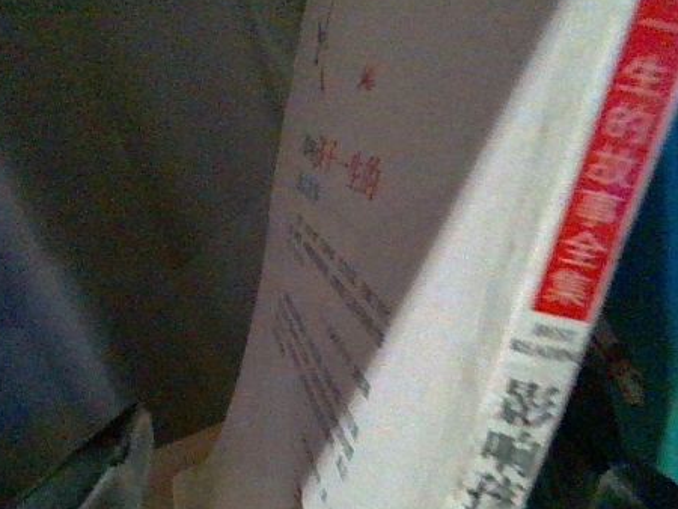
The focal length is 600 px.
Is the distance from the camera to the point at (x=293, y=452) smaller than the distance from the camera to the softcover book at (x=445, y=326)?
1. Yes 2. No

2

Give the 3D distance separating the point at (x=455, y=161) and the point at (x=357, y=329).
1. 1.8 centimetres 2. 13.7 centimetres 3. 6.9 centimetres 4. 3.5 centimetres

4

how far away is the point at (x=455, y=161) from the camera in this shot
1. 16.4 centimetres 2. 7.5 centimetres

2

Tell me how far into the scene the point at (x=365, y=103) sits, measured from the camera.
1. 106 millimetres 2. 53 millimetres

1

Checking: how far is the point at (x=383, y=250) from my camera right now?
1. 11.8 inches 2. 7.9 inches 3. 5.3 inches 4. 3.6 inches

4

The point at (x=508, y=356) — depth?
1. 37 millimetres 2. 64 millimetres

2

